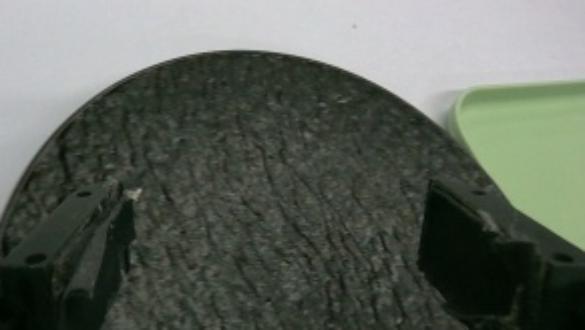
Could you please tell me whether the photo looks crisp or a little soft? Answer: It looks a little soft and grainy, though the main shapes are still clear.
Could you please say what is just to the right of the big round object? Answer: A light green tray-like item
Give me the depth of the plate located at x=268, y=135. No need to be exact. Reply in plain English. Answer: Looks like 0.19 m.
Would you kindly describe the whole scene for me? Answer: A large, round, dark item with a rough, stone-like surface fills most of the view, resting on a white surface. Part of a pale green tray-like item with a rounded corner shows at the right edge. Two black gripper fingers reach in from the lower left and lower right.
